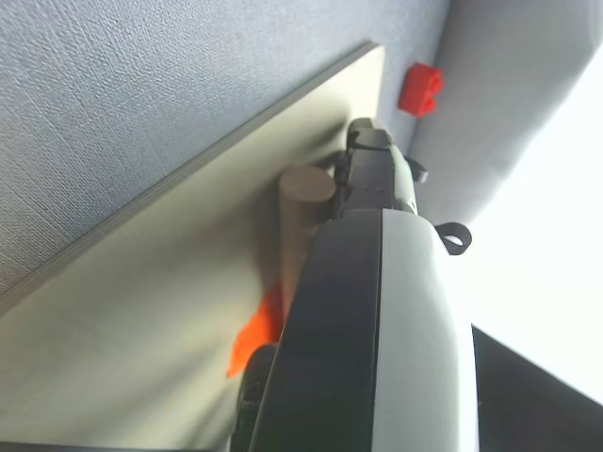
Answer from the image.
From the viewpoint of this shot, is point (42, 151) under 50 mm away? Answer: no
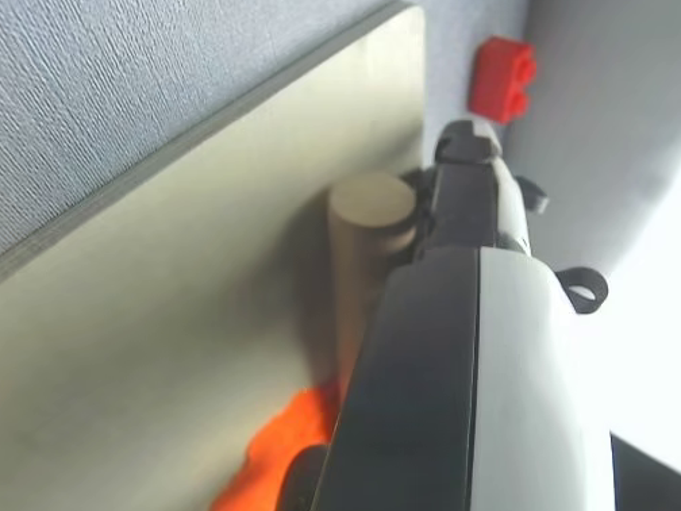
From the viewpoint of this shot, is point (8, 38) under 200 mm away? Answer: yes
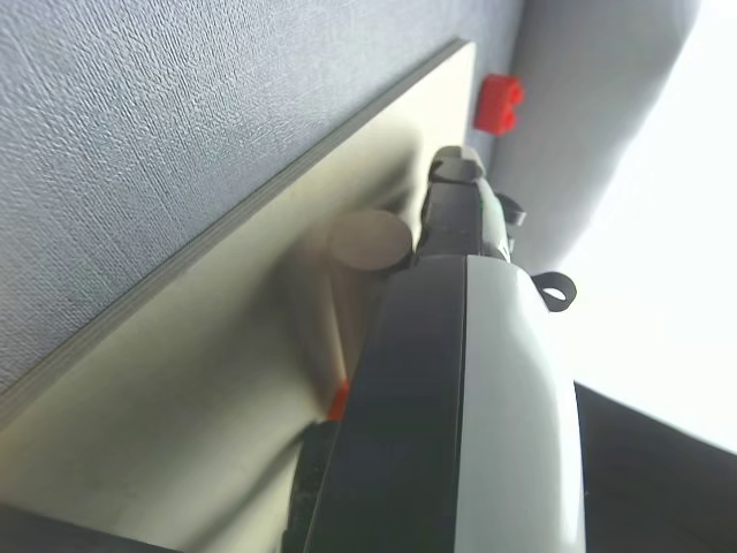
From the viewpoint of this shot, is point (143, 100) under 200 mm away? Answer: yes
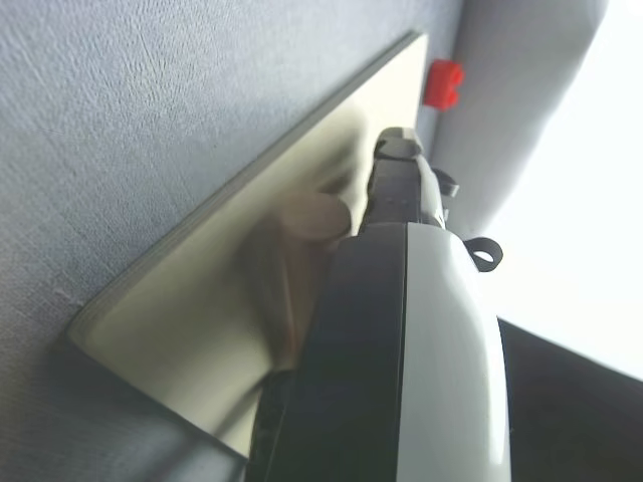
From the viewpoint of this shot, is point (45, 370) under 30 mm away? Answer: no
